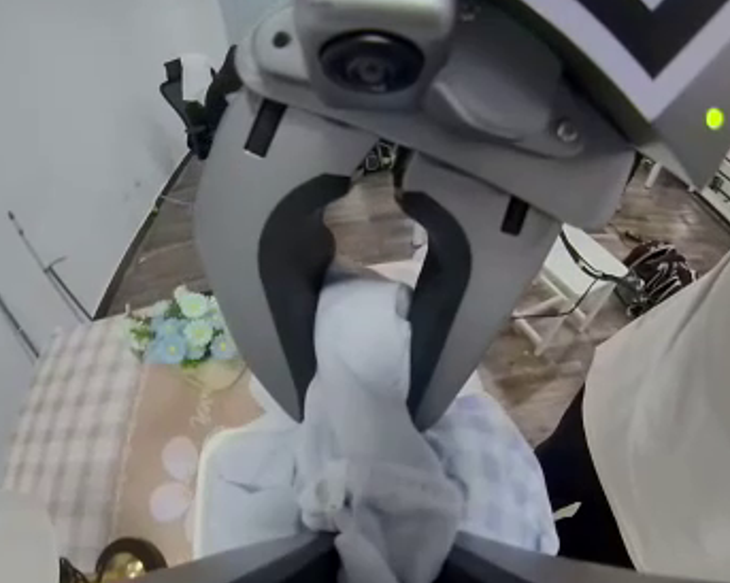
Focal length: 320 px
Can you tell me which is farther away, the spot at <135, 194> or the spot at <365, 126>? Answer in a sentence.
It's the spot at <135, 194>.
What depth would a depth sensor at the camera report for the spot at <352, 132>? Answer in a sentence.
The camera is 78 mm from the spot at <352, 132>.
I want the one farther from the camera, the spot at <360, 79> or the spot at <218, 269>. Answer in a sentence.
I think the spot at <218, 269>.
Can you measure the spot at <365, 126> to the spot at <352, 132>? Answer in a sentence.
It's about 4 mm.
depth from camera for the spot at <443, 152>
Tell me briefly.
Looks like 76 mm.
